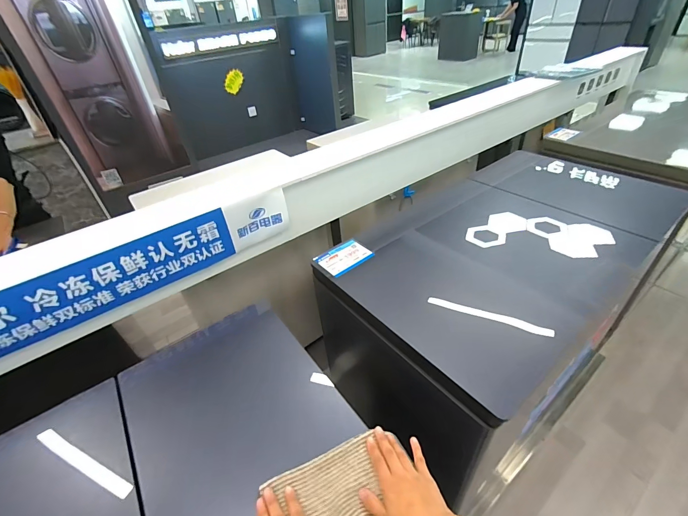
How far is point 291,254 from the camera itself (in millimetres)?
1366

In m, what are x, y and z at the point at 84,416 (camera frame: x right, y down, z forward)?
(-0.652, 0.399, 0.827)

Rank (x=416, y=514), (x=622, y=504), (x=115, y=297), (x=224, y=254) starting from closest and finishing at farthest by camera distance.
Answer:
(x=416, y=514)
(x=115, y=297)
(x=224, y=254)
(x=622, y=504)

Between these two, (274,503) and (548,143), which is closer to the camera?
(274,503)

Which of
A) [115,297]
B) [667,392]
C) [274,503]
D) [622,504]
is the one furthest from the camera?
[667,392]

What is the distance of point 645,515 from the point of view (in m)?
1.183

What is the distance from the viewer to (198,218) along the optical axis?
804 millimetres

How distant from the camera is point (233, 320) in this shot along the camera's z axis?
1.025 m

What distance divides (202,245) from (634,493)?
5.772 feet

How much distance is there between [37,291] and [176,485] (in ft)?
1.711

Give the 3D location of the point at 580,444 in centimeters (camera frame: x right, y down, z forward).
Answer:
(99.2, 78.4, 138.3)

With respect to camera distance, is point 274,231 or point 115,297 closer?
point 115,297

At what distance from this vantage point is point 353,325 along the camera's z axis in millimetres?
1088

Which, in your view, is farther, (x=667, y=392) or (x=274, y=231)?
(x=667, y=392)

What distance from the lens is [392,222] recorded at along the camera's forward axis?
1.704 meters

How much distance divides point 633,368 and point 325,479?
185.6cm

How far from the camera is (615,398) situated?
1.539m

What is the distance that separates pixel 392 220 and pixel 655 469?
57.00 inches

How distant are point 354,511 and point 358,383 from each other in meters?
0.901

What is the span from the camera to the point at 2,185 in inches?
49.31

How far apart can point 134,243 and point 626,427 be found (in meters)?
1.963

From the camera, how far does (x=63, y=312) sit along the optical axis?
2.329 feet

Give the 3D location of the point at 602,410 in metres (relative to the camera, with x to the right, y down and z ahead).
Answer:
(1.177, 0.694, 1.496)
